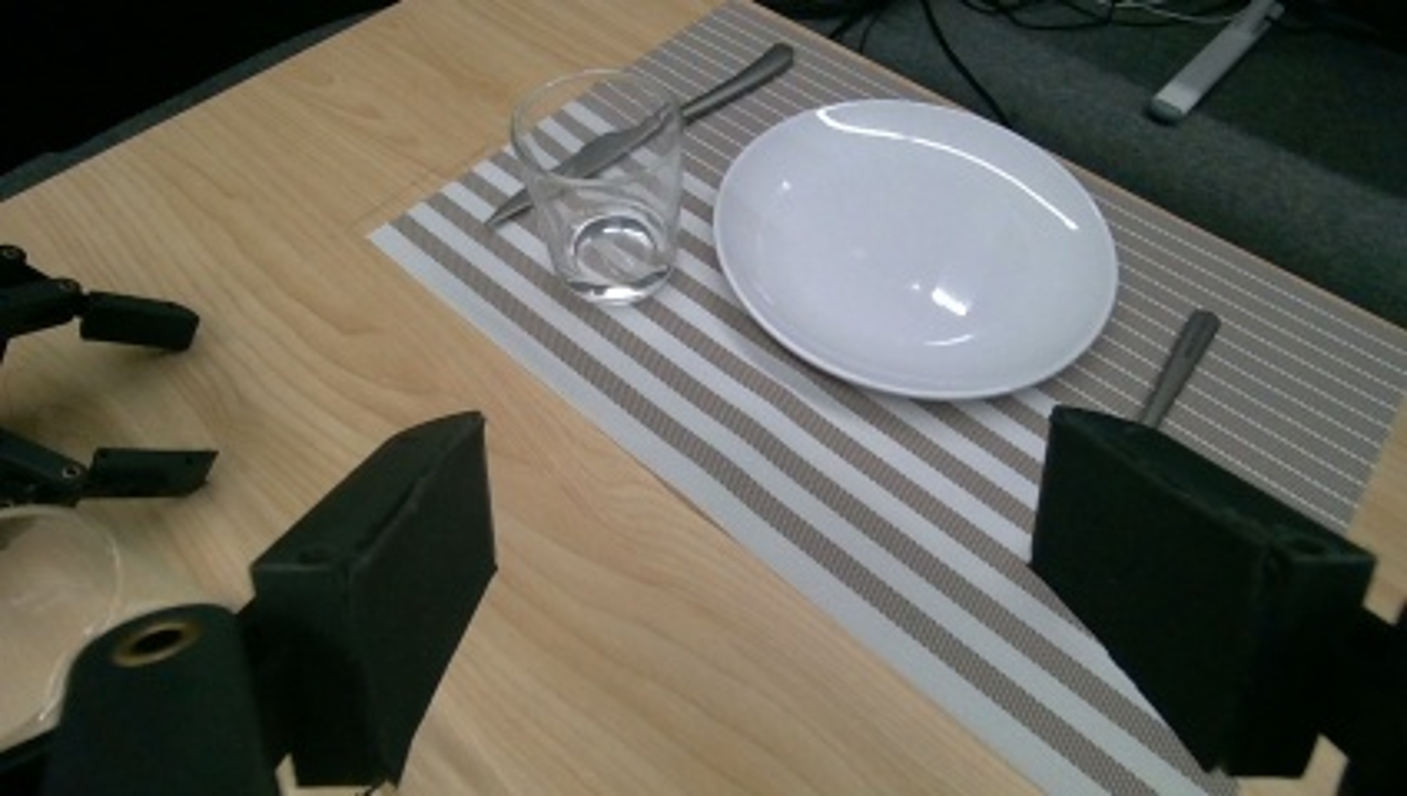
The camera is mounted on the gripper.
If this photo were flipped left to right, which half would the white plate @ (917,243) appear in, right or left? left
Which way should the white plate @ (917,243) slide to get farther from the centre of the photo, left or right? right
